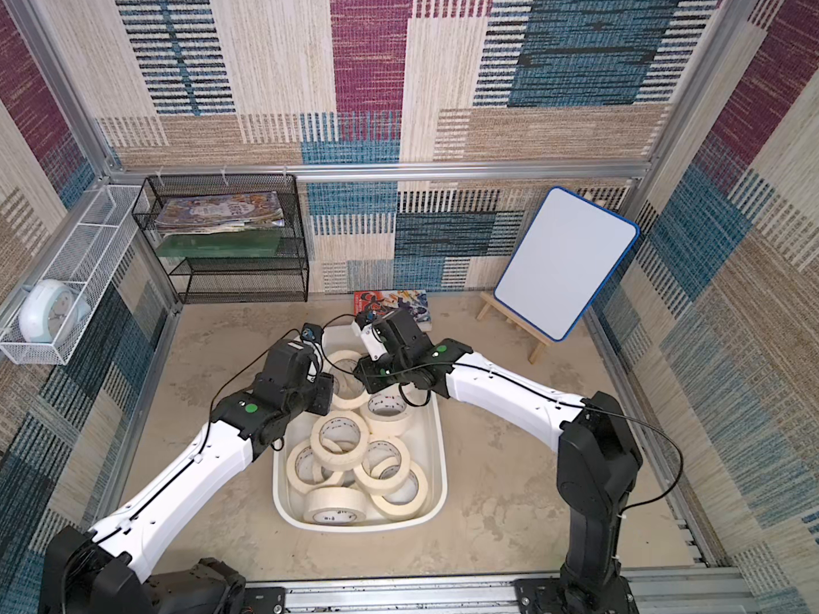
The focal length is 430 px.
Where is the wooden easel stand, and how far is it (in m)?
(503, 311), 1.088 m
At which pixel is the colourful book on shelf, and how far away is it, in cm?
(250, 209), 87.8 cm
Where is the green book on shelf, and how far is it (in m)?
(251, 242), 1.041 m
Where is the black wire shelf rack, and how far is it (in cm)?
(241, 234), 82.9 cm
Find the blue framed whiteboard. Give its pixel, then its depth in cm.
(569, 244), 87.7 cm
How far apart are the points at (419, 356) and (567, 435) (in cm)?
26.0
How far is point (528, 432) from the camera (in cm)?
55.7
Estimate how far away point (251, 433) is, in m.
0.535
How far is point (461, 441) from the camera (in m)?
0.952
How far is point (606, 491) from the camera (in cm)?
49.3
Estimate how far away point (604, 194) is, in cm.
104.9
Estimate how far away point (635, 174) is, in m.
0.973
